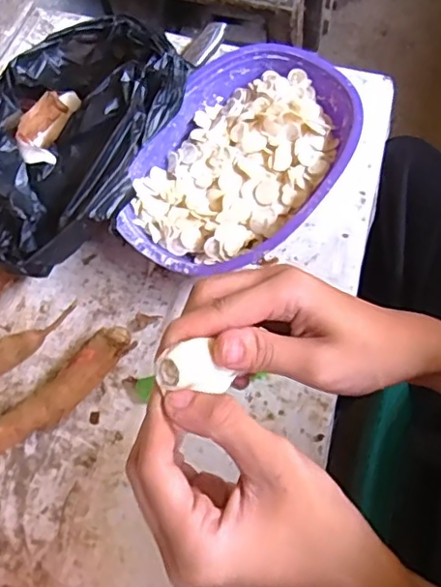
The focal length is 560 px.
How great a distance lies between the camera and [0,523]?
0.578 metres

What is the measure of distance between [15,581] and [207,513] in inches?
13.94

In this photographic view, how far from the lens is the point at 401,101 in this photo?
1.338 m

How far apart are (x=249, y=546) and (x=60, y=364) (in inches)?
15.08

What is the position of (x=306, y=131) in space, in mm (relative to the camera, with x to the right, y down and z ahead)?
(99, -190, 622)

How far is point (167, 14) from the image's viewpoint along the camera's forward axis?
1.234 metres

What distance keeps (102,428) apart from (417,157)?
0.485 m

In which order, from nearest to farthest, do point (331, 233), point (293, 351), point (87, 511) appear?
point (293, 351)
point (87, 511)
point (331, 233)

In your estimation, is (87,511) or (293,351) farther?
(87,511)

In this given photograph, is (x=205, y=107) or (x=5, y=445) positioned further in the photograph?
(x=205, y=107)

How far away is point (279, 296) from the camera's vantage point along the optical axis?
12.21 inches

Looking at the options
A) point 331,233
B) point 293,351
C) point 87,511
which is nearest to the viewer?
point 293,351

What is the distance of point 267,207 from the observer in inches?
23.62

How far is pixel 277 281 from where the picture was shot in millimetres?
312

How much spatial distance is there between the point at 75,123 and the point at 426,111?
105.1 centimetres

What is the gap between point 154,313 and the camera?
0.620 m

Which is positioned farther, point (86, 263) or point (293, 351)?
point (86, 263)

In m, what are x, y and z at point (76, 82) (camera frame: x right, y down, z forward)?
(-0.177, -0.260, 0.653)

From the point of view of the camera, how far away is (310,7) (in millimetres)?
1085

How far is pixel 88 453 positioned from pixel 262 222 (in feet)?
0.901

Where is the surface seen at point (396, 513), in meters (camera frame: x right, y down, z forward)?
(0.170, 0.197, 0.598)

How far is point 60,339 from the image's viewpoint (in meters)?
0.623

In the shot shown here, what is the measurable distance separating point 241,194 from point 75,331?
22.6cm
